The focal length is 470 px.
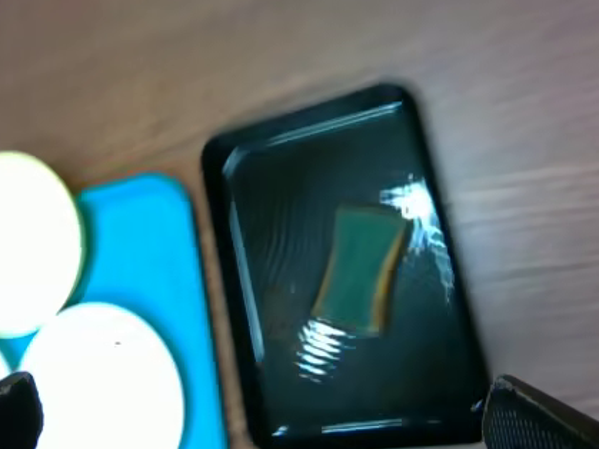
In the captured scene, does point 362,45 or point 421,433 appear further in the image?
point 362,45

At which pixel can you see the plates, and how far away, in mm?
(7, 242), 478 mm

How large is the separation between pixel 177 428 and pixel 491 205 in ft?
1.073

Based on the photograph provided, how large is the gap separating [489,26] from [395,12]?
78mm

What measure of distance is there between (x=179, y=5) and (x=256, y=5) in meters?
0.086

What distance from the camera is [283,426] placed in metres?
0.390

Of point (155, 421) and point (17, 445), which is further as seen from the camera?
point (155, 421)

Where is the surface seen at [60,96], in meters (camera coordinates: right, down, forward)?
(-0.265, -0.142, 0.494)

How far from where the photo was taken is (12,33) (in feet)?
1.719

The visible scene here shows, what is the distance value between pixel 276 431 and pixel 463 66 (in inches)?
13.42

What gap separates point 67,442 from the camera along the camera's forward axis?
44.0cm

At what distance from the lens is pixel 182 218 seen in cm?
43.5

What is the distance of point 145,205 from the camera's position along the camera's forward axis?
44.8cm

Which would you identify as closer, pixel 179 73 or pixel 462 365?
pixel 462 365

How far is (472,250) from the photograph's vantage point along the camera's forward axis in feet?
1.225

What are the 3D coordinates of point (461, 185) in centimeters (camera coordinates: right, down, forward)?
(12.8, -3.1, 38.1)

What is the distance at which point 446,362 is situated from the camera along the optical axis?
1.199ft

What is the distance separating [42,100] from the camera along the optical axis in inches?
19.72
